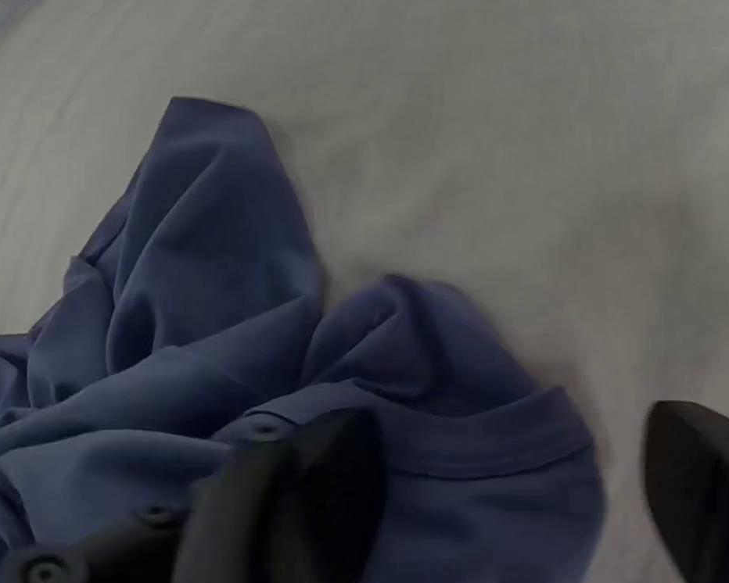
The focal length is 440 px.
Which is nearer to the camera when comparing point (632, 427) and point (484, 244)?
point (632, 427)

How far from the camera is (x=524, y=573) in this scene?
106 millimetres

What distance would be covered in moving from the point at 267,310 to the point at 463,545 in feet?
0.358

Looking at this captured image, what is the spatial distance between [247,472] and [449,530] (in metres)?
0.067

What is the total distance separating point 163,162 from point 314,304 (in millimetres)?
124

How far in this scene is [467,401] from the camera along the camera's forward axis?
13.5cm

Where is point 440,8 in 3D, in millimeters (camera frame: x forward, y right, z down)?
(197, 31, -146)

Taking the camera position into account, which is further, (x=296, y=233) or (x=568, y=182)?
(x=296, y=233)

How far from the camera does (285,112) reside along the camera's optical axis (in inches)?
8.21

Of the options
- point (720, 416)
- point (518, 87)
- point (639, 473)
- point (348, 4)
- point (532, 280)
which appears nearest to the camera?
point (720, 416)

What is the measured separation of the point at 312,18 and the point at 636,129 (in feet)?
0.659

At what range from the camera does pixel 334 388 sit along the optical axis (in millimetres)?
140

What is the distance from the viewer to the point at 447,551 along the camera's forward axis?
11.7cm

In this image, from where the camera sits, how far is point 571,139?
14.1cm

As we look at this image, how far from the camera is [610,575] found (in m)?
0.095

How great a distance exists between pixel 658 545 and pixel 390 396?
0.090m

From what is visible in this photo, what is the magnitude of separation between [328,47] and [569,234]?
167 mm

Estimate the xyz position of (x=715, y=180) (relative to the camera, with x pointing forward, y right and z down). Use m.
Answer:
(0.112, 0.115, -0.035)

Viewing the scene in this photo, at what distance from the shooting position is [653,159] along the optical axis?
12.4cm

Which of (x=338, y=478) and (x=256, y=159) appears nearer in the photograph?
(x=338, y=478)

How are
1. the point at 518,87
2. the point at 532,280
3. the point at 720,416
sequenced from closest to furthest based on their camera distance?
the point at 720,416
the point at 532,280
the point at 518,87

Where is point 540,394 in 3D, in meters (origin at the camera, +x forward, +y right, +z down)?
(0.117, 0.048, 0.030)

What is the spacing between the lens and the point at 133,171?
0.802 feet
